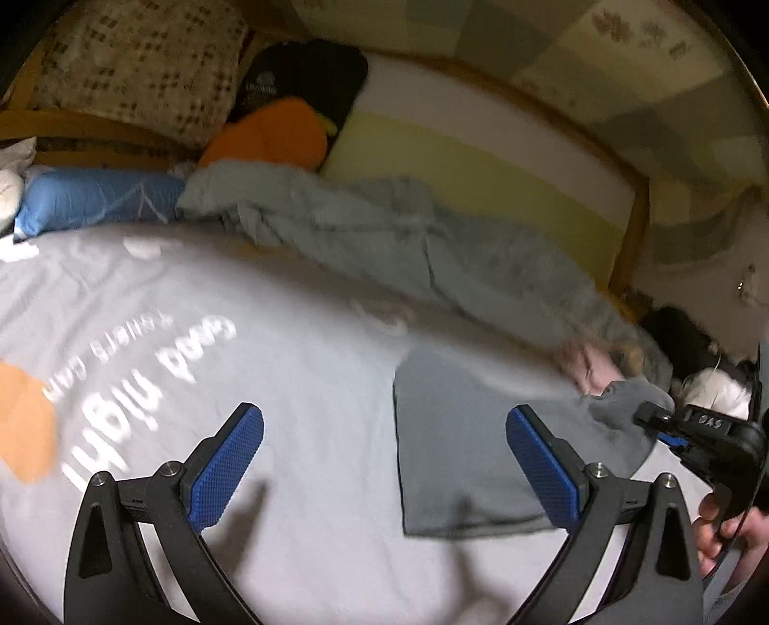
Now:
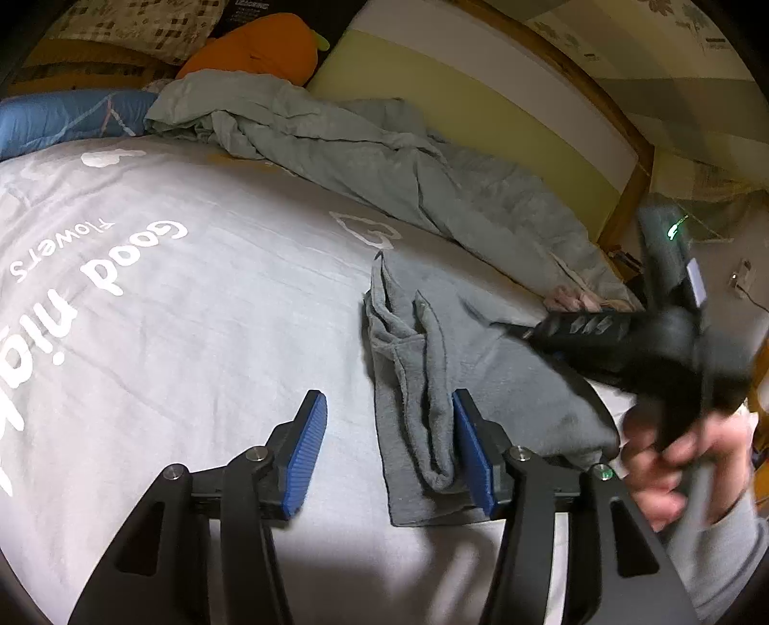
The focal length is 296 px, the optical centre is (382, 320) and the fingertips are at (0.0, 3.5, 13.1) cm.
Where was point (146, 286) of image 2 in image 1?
[213, 375]
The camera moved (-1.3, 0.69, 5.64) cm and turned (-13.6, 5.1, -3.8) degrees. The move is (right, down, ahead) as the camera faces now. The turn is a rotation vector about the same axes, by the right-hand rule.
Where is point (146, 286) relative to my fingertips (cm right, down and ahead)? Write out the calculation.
In image 1: (213, 375)
Lens distortion: too large to triangulate
Depth by eye ≈ 12.2 cm
Right of the camera ≈ -12.8 cm
Down from the camera ≈ -1.8 cm
From the fingertips = (right, down, depth) − fingertips = (-12.8, -1.8, 12.2) − (0.0, 3.5, 13.1) = (-12.8, -5.3, -0.9) cm
Would the fingertips close on that exact spot? no
